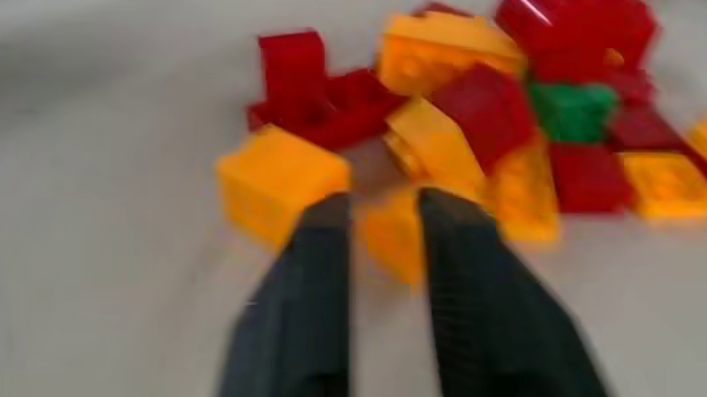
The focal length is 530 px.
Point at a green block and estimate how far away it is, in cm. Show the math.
Location: (575, 110)
Opposite edges: (571, 142), (572, 84)
Size in the image = √((572 − 571)² + (142 − 84)²) = 58 px
True size ≈ 2.6 cm
Depth = focal length × true size / size in the image = 530 × 2.6 / 58 = 23.8 cm
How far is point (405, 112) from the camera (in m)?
0.205
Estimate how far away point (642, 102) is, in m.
0.252
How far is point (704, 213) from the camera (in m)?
0.218
